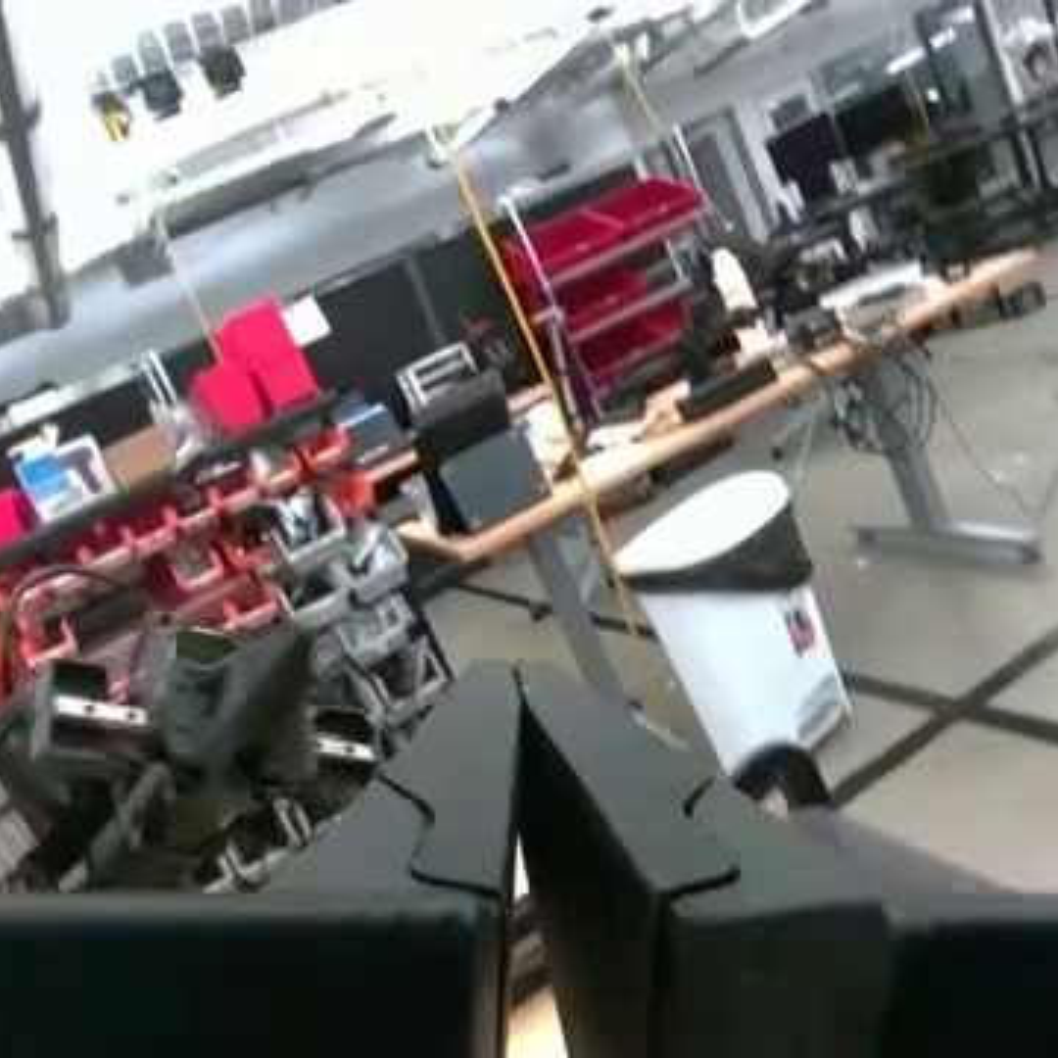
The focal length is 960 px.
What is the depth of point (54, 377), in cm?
461.8
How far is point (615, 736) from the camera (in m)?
0.083
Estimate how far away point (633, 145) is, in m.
4.893
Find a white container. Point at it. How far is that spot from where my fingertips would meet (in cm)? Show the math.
Where the fingertips would meet: pixel (508, 698), depth ≈ 10.9 cm
White container: pixel (715, 568), depth ≈ 204.0 cm
Forward = object depth − fingertip depth = 204.0 − 10.9 = 193.1 cm
Right of the fingertips ≈ 63.2 cm
Down from the fingertips ≈ 5.2 cm
Straight-line distance = √(forward² + right² + down²) = √(193.1² + 63.2² + 5.2²) = 203.2 cm
